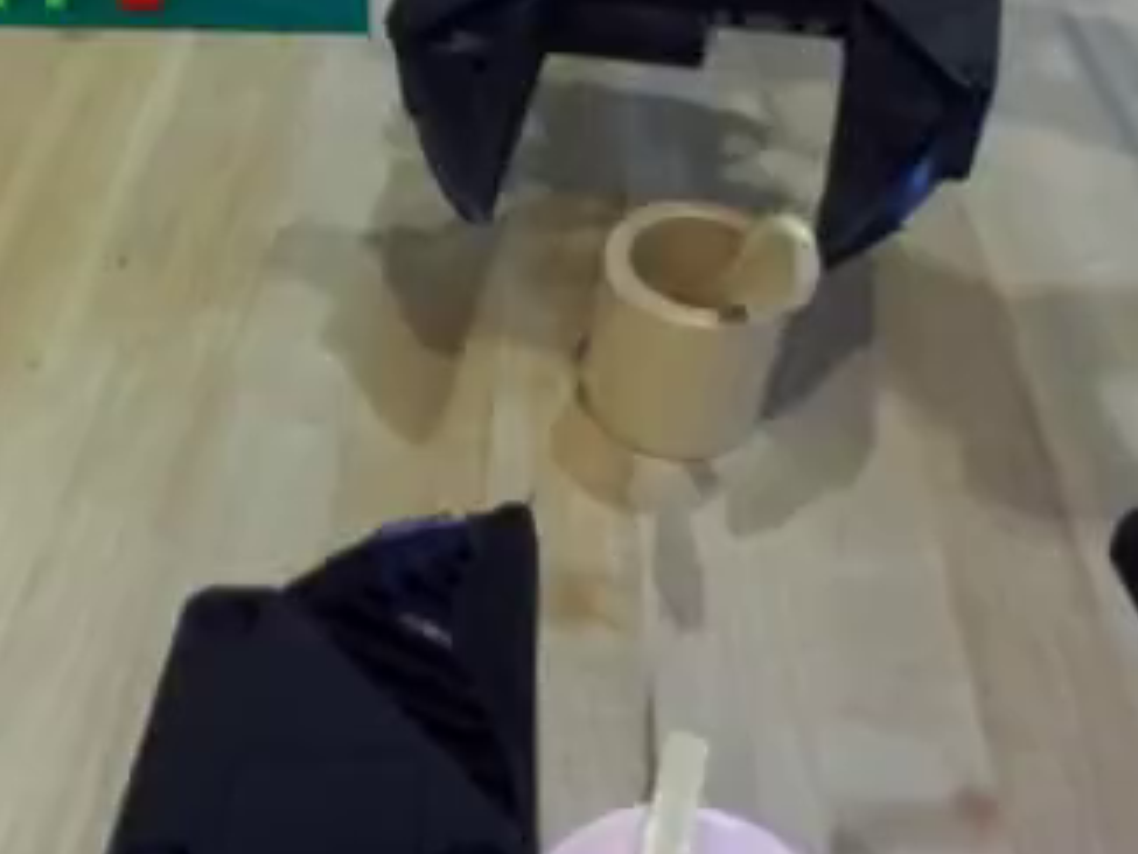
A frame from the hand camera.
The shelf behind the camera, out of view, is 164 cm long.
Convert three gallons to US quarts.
12 quarts
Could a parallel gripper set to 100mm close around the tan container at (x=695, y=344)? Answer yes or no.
yes
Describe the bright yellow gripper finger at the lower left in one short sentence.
The gripper finger at the lower left is black, not yellow.
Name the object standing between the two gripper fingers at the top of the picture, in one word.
Cup
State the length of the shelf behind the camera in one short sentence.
The shelf is 164 cm long.
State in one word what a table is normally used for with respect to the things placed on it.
Support
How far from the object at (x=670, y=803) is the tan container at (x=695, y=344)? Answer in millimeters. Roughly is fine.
They're about 130mm apart.
